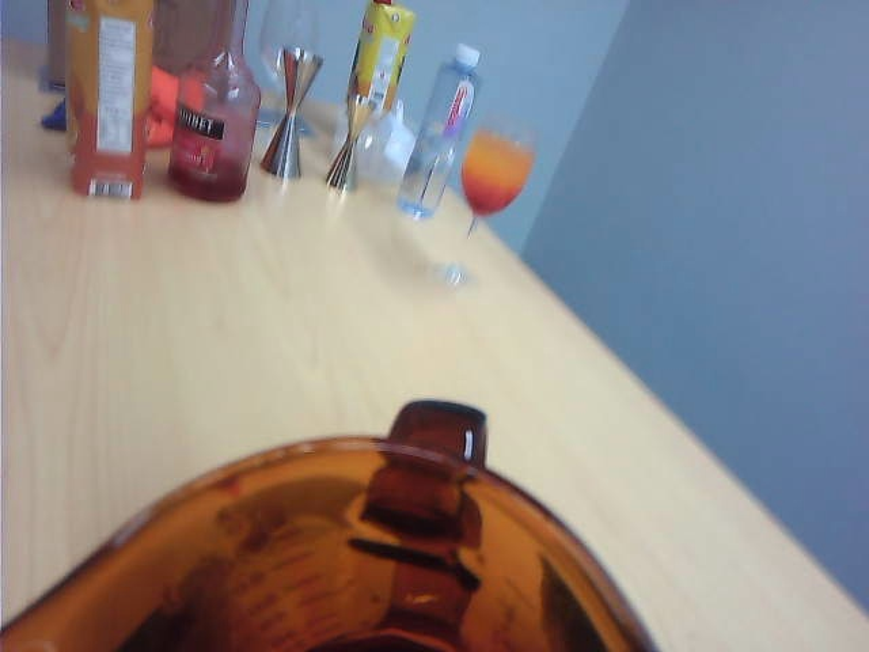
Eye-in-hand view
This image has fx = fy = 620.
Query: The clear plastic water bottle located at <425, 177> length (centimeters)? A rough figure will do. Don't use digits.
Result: Twenty-four centimetres.
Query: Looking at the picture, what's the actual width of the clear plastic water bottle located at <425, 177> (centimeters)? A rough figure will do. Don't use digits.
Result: Six centimetres.
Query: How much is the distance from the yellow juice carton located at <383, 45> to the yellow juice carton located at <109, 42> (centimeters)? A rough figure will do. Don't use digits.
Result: Fifty-one centimetres.
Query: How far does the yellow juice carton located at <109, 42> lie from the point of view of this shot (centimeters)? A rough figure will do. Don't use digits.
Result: Fifty-eight centimetres.
